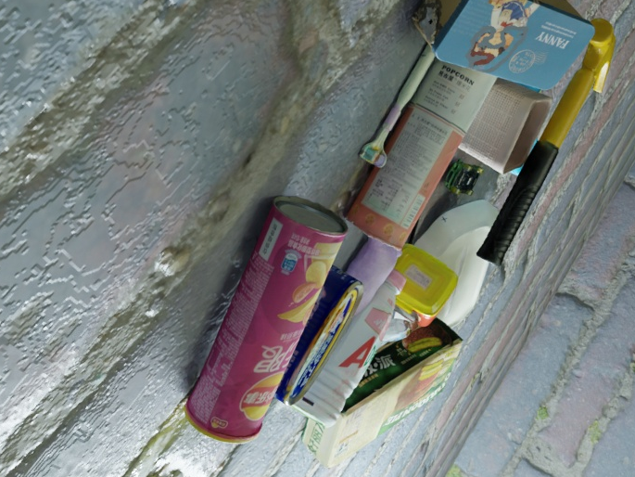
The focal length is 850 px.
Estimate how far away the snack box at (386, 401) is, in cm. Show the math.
Edge pixels: (306, 446), (459, 336)
True size across the view: about 25.9 cm
Apparent size = sqrt((459 - 306)^2 + (446 - 336)^2) = 188 px
Distance from the camera = focal length * true size / apparent size = 850 * 25.9 / 188 = 117.1 cm
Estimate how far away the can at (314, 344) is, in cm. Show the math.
Edge pixels: (349, 274), (291, 404)
True size across the view: about 14.8 cm
Apparent size = sqrt((349 - 291)^2 + (404 - 274)^2) = 142 px
Distance from the camera = focal length * true size / apparent size = 850 * 14.8 / 142 = 88.6 cm
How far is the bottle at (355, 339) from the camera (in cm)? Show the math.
Edge pixels: (404, 278), (309, 418)
True size across the view: about 20.1 cm
Apparent size = sqrt((404 - 309)^2 + (418 - 278)^2) = 169 px
Distance from the camera = focal length * true size / apparent size = 850 * 20.1 / 169 = 101.1 cm
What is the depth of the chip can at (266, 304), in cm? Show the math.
Edge pixels: (314, 202), (213, 438)
True size across the view: about 22.4 cm
Apparent size = sqrt((314 - 213)^2 + (438 - 202)^2) = 257 px
Distance from the camera = focal length * true size / apparent size = 850 * 22.4 / 257 = 74.1 cm
